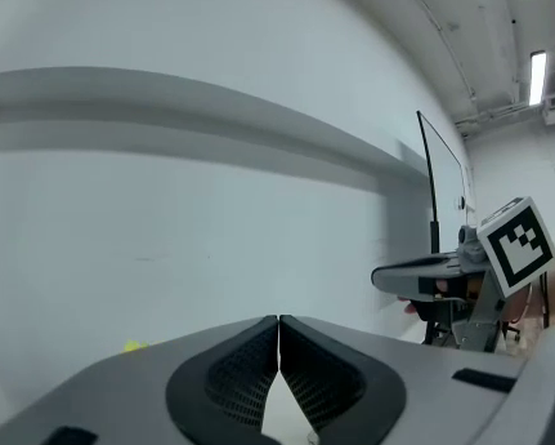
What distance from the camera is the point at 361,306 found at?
0.912 meters

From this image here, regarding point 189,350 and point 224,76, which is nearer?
point 189,350

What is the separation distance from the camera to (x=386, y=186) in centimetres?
109.2

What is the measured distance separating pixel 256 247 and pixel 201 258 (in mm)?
179

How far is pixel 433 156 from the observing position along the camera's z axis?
0.822m

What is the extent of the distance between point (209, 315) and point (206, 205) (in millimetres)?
327

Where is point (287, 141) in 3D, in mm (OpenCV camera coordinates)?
(40, -312, 708)

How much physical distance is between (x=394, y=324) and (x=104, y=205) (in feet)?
5.283

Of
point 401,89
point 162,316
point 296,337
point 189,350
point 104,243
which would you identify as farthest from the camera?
point 401,89

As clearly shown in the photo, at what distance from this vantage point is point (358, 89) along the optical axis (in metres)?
0.760

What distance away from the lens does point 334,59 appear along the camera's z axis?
68.9 centimetres

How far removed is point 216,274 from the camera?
554 millimetres

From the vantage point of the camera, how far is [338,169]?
850 mm

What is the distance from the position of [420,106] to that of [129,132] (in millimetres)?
2083

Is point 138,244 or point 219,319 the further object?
point 219,319

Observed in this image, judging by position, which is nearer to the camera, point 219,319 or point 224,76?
point 224,76

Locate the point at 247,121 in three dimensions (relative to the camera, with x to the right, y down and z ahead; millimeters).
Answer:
(-97, -331, 589)

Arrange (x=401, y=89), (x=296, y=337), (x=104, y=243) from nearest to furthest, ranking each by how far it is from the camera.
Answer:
(x=296, y=337)
(x=104, y=243)
(x=401, y=89)

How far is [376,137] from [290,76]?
1.602 feet

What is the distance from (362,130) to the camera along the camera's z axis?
72.7 centimetres

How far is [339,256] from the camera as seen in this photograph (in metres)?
0.831

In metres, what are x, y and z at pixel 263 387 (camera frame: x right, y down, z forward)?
(-0.008, 0.092, 0.089)

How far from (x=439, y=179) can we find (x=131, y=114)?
1.355 metres
